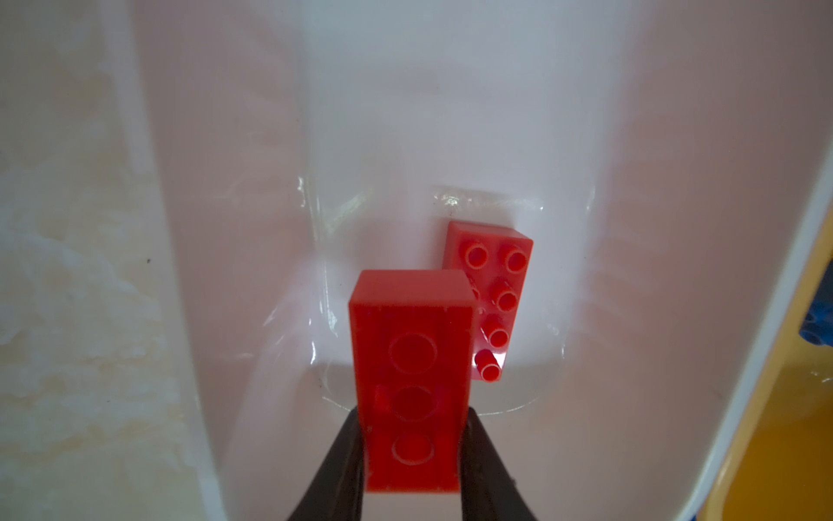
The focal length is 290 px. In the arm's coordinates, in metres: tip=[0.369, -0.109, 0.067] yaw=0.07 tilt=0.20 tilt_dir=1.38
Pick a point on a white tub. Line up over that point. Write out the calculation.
White tub: pixel (451, 112)
Going straight down, the gripper lands at: (408, 423)
Error right in the picture ≈ 0.021 m
Error up in the picture ≈ 0.095 m
Picture right, in the arm's axes = (cos(yaw), sin(yaw)) = (cos(0.07), sin(0.07)) = (0.998, 0.070)
Picture up, in the arm's axes = (-sin(yaw), cos(yaw)) = (-0.070, 0.998)
Move = error right * picture right + error up * picture up = 0.021 * (0.998, 0.070) + 0.095 * (-0.070, 0.998) = (0.014, 0.096) m
Target = tip + move = (0.369, -0.109) + (0.014, 0.096) = (0.383, -0.013) m
Distance to move = sqrt(0.014^2 + 0.096^2) = 0.097 m
Lined up to begin with (within 0.02 m)? 0.097 >= 0.02, so no
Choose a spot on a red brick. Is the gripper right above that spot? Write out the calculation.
Red brick: pixel (412, 355)
Going straight down, the gripper lands at: (408, 423)
Error right in the picture ≈ 0.000 m
Error up in the picture ≈ 0.030 m
Picture right, in the arm's axes = (cos(yaw), sin(yaw)) = (cos(0.07), sin(0.07)) = (0.998, 0.070)
Picture up, in the arm's axes = (-sin(yaw), cos(yaw)) = (-0.070, 0.998)
Move = error right * picture right + error up * picture up = 0.000 * (0.998, 0.070) + 0.030 * (-0.070, 0.998) = (-0.002, 0.030) m
Target = tip + move = (0.369, -0.109) + (-0.002, 0.030) = (0.367, -0.079) m
Distance to move = sqrt((-0.002)^2 + 0.030^2) = 0.030 m
Lined up (within 0.02 m)? 0.030 >= 0.02, so no
